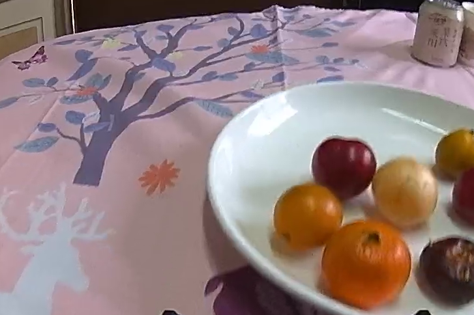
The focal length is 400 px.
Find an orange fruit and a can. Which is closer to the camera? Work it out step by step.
Orange fruit: at (368, 260), depth: about 18.1 cm
Can: at (440, 16), depth: about 44.7 cm
Compare the depths: 18.1 < 44.7
Answer: orange fruit
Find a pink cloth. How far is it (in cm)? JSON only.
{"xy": [57, 202], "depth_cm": 25.7}
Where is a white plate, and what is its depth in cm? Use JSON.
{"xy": [263, 151], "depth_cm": 28.5}
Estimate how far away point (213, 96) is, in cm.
38.6
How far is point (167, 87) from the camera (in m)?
0.39
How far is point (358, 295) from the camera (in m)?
0.18
